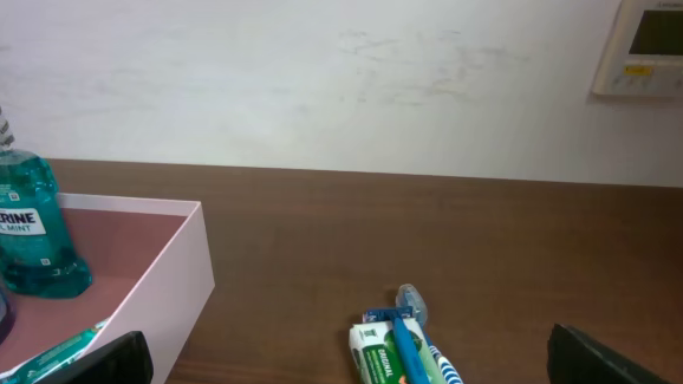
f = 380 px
Prompt: Estimate the distance between the camera and the blue toothbrush at [407, 299]. Use inches. Tell me briefly.
Response: Estimated at 13.0 inches.

Prompt: The teal mouthwash bottle at [8, 183] left of the gripper?
Response: yes

Prompt: How far apart sideways are the gripper tips and the blue toothbrush at [407, 299], and in what direction? Use inches. Tell me briefly.
Response: Just about 2.4 inches right.

